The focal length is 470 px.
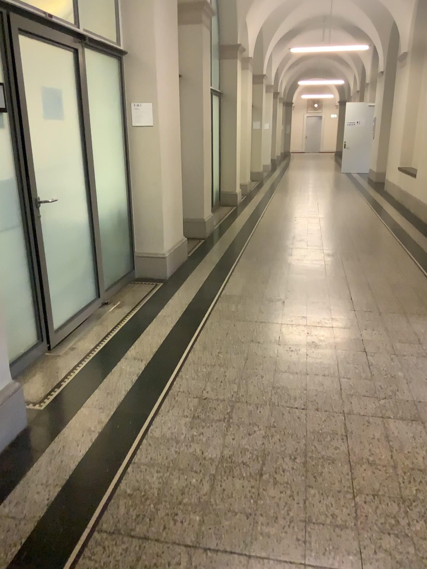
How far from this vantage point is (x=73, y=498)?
79.1 inches

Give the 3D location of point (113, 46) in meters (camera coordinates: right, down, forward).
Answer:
(-0.88, -2.07, 4.23)

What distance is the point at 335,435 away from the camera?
240 centimetres

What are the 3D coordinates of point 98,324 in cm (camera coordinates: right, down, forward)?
(-93, 38, 385)

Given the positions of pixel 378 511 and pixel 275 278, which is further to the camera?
pixel 275 278

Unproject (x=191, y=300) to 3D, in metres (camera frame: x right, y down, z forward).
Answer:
(-0.20, 0.20, 4.34)

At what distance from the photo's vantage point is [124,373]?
3045mm

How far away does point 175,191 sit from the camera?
4.99 meters

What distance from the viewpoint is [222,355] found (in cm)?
329

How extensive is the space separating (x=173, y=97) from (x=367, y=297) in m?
2.66

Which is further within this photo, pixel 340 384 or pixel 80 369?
pixel 80 369

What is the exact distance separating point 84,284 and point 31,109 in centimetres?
147

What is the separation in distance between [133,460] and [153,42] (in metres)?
3.68

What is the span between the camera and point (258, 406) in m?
2.67

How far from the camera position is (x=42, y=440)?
2375 mm

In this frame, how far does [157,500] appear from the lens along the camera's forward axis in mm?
1992

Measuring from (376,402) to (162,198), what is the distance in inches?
116

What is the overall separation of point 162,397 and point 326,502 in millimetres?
1125

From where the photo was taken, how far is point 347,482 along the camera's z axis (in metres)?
2.09

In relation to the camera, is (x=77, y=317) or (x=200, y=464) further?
(x=77, y=317)

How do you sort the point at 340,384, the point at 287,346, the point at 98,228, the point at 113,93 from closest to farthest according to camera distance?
the point at 340,384, the point at 287,346, the point at 98,228, the point at 113,93

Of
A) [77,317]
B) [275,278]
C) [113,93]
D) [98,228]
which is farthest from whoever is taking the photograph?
[275,278]

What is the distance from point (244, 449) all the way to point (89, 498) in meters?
0.75
